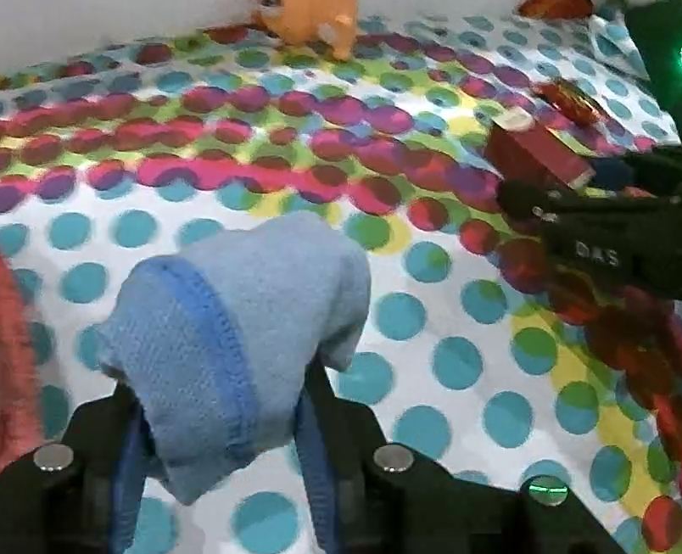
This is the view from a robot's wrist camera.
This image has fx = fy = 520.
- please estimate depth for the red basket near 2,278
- 6.8 inches
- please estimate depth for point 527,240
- 10.5 inches
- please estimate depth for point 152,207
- 10.0 inches
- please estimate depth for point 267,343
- 3.9 inches
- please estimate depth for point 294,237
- 4.4 inches
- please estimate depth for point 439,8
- 16.1 inches
